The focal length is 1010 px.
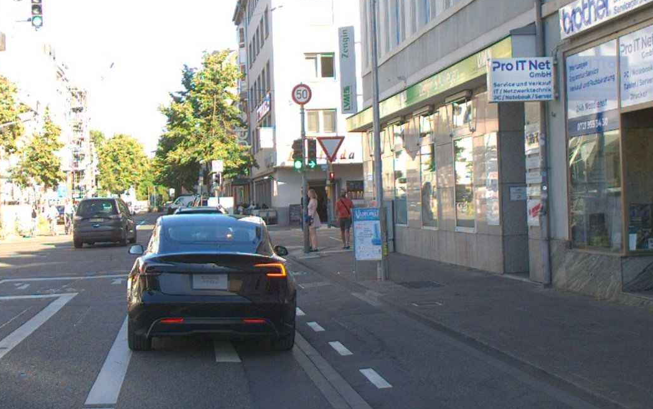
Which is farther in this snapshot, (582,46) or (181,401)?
(582,46)

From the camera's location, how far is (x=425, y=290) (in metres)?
16.1

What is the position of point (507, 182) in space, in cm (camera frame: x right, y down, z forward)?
(315, -36, 1778)

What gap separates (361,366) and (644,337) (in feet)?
9.33

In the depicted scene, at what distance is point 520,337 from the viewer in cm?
1052

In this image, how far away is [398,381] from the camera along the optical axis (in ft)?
29.3

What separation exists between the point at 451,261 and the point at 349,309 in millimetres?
6740

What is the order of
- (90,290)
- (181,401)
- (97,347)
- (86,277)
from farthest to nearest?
(86,277), (90,290), (97,347), (181,401)

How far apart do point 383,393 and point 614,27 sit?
6687 mm

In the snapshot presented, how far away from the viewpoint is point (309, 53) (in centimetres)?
5803

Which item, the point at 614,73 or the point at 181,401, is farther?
the point at 614,73

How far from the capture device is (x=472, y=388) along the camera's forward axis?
837 cm

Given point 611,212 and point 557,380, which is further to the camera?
point 611,212

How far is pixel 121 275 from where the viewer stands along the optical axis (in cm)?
2317

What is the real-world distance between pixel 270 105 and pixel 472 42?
41.4 m

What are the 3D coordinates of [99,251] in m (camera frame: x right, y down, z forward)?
(-7.82, 1.55, 34.31)

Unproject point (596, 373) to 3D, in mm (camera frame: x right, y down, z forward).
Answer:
(2161, 1298, 8240)

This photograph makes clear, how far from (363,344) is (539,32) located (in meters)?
6.34

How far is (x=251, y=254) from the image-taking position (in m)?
10.2

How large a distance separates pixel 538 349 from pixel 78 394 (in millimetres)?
4327

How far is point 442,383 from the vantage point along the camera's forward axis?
28.8 feet

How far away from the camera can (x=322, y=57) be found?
191 feet

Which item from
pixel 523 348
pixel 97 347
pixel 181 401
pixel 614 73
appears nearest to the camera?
pixel 181 401
